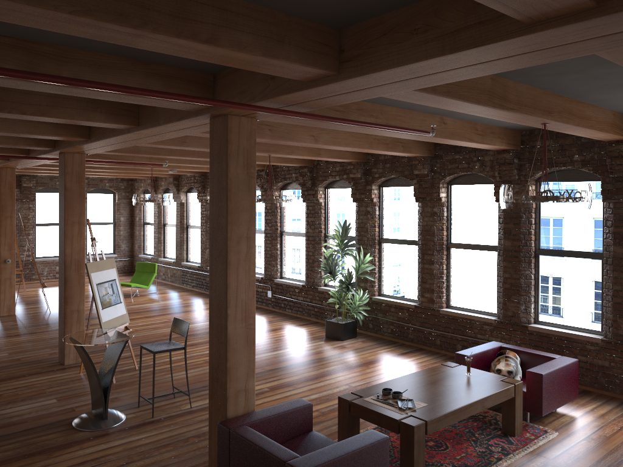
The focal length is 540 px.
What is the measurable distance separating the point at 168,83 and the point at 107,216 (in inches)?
576

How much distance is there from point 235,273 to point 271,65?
6.63ft

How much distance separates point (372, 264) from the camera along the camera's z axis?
9752 mm

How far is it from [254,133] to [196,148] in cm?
312

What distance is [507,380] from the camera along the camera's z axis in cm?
552

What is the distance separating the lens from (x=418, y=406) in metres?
4.79

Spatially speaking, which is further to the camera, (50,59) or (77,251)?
(77,251)

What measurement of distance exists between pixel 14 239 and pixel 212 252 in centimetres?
859

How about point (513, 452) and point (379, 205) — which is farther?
point (379, 205)

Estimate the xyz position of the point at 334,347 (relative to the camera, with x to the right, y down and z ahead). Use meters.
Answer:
(0.37, 2.28, 8.84)

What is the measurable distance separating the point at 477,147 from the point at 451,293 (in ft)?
8.48

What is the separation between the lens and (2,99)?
15.3 ft

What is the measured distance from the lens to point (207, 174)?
14.1m

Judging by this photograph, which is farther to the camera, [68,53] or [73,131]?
[73,131]

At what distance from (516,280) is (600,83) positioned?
3662 millimetres

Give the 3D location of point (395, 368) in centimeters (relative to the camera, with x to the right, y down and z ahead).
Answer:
(121, 229, 771)

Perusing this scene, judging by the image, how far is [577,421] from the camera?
586cm

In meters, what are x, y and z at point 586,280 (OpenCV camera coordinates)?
(3.59, 0.94, 7.04)

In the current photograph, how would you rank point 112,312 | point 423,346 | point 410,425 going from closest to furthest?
point 410,425 → point 112,312 → point 423,346

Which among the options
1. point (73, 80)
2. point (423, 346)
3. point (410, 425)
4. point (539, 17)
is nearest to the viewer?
point (539, 17)

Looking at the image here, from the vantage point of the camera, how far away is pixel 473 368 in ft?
19.5

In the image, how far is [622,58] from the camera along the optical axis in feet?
9.32

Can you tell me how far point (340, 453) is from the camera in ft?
12.4
